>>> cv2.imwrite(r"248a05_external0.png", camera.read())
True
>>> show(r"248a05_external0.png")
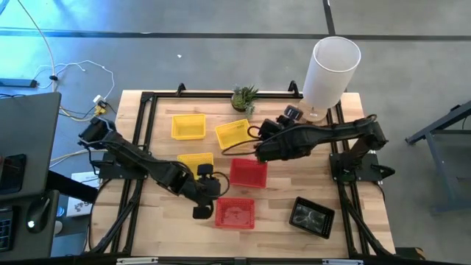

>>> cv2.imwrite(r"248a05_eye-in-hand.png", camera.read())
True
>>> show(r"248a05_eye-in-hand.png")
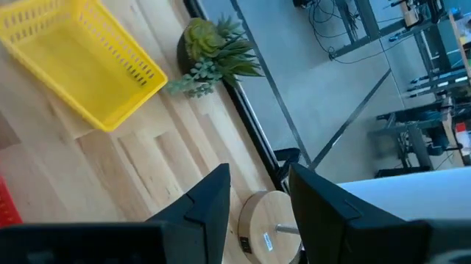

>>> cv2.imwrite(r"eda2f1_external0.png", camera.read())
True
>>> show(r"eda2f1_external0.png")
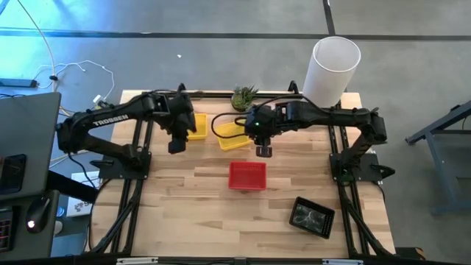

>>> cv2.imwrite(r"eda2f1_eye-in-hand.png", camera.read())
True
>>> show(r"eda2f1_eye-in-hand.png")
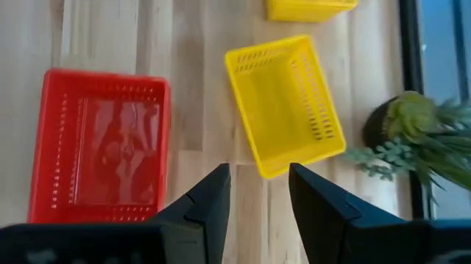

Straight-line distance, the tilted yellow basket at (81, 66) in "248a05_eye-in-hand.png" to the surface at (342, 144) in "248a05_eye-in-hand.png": 296.5 centimetres.
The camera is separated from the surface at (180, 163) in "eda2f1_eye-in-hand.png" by 30.9 centimetres.
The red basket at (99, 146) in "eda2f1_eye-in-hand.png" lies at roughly 29.0 centimetres from the camera.
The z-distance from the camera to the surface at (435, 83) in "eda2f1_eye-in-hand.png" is 39.6 centimetres.
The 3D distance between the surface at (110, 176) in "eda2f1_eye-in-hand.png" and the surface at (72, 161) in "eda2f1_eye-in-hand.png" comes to 4.5 centimetres.
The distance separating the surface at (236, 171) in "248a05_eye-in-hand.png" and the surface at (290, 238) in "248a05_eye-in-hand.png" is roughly 17.1 centimetres.
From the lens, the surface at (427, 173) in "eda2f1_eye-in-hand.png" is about 28.9 centimetres away.
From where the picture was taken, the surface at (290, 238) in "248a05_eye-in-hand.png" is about 46.9 centimetres away.
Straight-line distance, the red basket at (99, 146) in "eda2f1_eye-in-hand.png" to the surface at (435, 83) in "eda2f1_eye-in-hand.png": 52.1 centimetres.
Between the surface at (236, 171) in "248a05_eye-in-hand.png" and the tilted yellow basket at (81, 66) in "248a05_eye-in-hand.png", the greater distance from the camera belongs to the surface at (236, 171) in "248a05_eye-in-hand.png".
